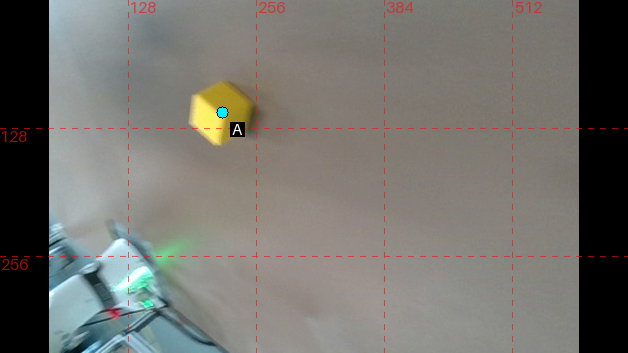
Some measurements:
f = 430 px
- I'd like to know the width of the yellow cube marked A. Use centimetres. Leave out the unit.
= 7.1
